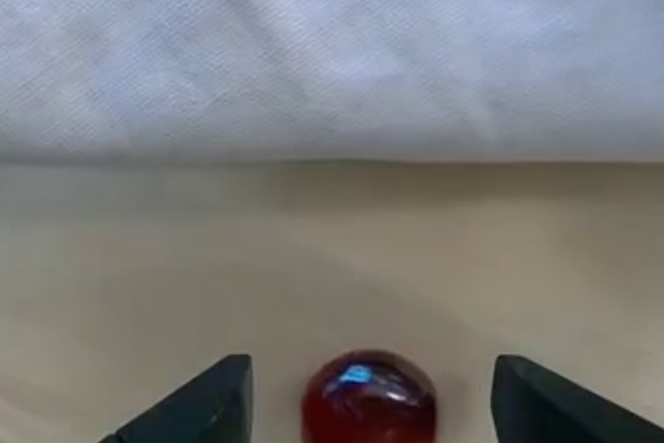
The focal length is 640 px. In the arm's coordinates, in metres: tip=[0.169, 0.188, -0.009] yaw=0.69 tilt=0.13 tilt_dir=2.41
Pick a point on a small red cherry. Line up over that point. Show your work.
Small red cherry: pixel (367, 416)
Spot straight below the gripper: (387, 389)
Offset right in the image ~ -0.004 m
Offset up in the image ~ -0.003 m
Image right, in the arm's axes = (cos(yaw), sin(yaw)) = (cos(0.69), sin(0.69)) = (0.771, 0.637)
Image up, in the arm's axes = (-sin(yaw), cos(yaw)) = (-0.637, 0.771)
Move = offset right * image right + offset up * image up = -0.004 * (0.771, 0.637) + (-0.003) * (-0.637, 0.771) = (-0.001, -0.005) m
Goal = tip + move = (0.169, 0.188) + (-0.001, -0.005) = (0.168, 0.183) m
Length of the move = sqrt((-0.001)**2 + (-0.005)**2) = 0.005 m
Lined up to begin with (within 0.02 m)? 0.005 < 0.02, so yes
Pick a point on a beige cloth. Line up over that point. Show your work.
Beige cloth: pixel (324, 24)
Spot straight below the gripper: (387, 389)
Offset right in the image ~ -0.010 m
Offset up in the image ~ 0.057 m
Image right, in the arm's axes = (cos(yaw), sin(yaw)) = (cos(0.69), sin(0.69)) = (0.771, 0.637)
Image up, in the arm's axes = (-sin(yaw), cos(yaw)) = (-0.637, 0.771)
Move = offset right * image right + offset up * image up = -0.010 * (0.771, 0.637) + 0.057 * (-0.637, 0.771) = (-0.044, 0.038) m
Goal = tip + move = (0.169, 0.188) + (-0.044, 0.038) = (0.125, 0.226) m
Length of the move = sqrt((-0.044)**2 + 0.038**2) = 0.058 m
Lined up to begin with (within 0.02 m)? 0.058 >= 0.02, so no
